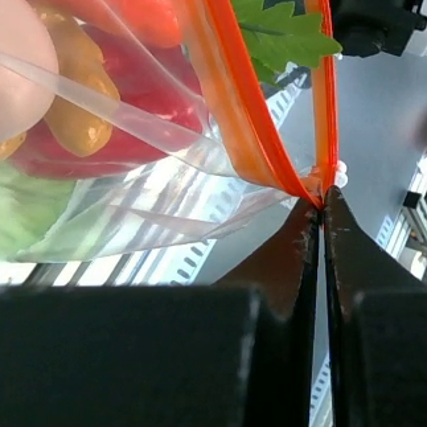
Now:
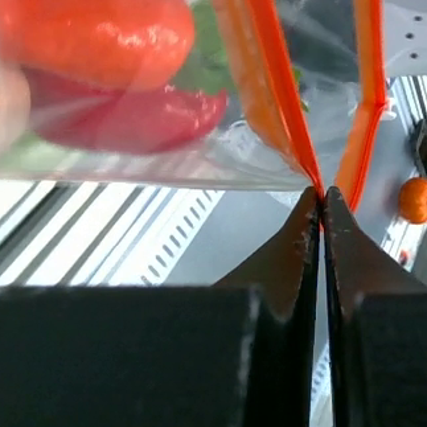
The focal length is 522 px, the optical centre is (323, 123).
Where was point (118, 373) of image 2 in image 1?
on the gripper
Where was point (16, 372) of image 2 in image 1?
on the gripper
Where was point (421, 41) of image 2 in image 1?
out of view
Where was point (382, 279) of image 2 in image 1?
on the gripper
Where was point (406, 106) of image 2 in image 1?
out of view
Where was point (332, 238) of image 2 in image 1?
on the gripper
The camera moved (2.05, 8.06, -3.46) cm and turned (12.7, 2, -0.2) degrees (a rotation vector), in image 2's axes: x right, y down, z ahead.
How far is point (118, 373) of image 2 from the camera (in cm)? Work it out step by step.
Match in image 1: it moves with the camera, so can't triangulate
Depth by eye ≈ 3.1 cm
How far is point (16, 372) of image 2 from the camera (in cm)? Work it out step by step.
Match in image 1: it moves with the camera, so can't triangulate
Depth by eye ≈ 3.1 cm
